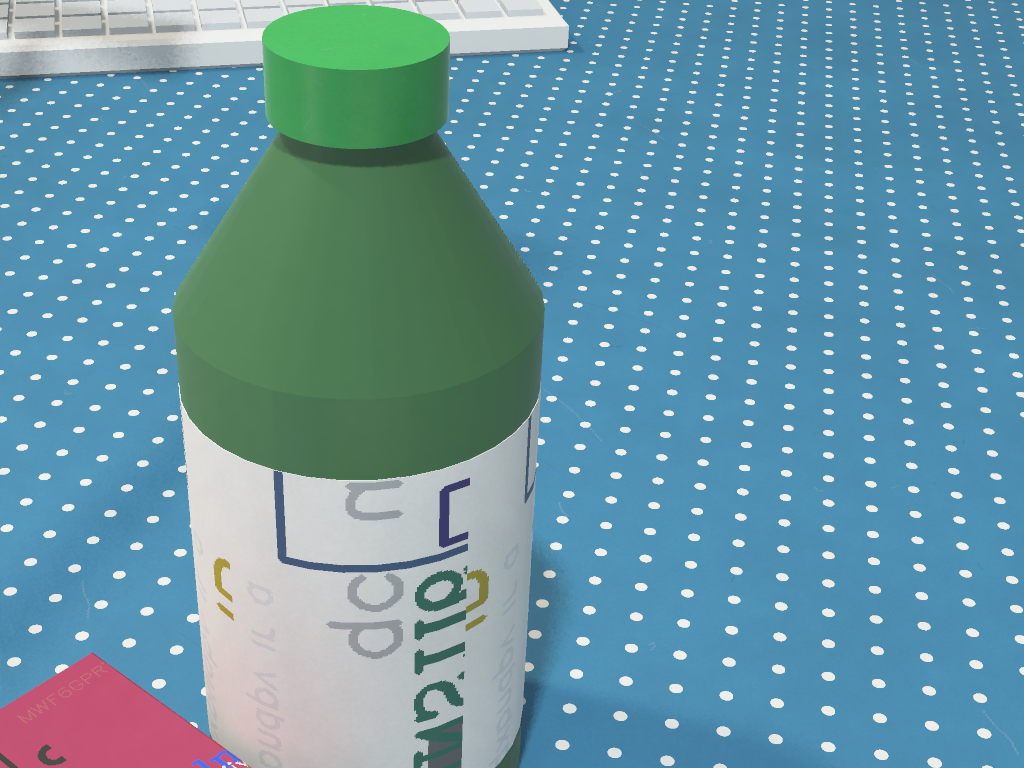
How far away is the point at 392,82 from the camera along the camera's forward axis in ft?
0.80

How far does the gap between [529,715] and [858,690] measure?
7.6 centimetres

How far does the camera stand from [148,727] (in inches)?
12.00

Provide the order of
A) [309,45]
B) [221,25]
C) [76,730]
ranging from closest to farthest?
1. [309,45]
2. [76,730]
3. [221,25]

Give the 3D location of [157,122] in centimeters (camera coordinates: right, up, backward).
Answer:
(-13.9, 10.2, -61.7)

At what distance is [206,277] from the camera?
26.4cm

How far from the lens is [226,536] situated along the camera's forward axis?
27.6cm

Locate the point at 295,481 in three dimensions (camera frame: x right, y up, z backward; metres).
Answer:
(-0.036, -0.016, -0.261)

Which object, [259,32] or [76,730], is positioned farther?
[259,32]

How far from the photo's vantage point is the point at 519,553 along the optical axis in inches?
11.49

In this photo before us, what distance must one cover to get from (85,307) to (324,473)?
0.26m

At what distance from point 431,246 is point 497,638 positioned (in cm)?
8.1

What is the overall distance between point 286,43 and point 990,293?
33.8cm

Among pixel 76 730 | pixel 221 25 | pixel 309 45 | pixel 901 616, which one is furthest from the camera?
pixel 221 25

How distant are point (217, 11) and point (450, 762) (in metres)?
0.46

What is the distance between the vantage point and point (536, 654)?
365mm

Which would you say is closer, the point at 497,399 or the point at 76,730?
the point at 497,399

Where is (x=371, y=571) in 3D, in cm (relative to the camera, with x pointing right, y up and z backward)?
(-2.4, -3.2, -26.9)

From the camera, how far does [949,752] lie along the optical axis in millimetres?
343

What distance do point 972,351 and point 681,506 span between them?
131 mm

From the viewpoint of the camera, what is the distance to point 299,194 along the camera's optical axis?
0.25 metres

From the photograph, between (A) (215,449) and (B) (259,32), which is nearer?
(A) (215,449)

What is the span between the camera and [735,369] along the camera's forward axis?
47.6 centimetres
